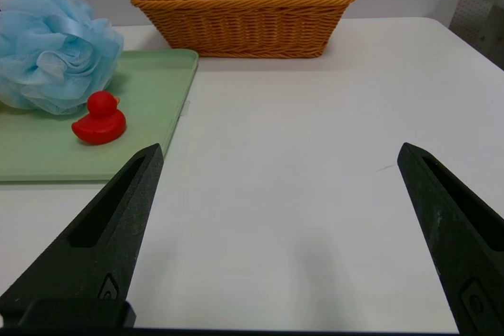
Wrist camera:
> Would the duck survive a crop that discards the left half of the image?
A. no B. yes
A
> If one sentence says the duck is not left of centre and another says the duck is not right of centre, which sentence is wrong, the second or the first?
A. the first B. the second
A
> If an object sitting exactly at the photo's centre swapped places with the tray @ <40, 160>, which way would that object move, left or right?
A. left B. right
A
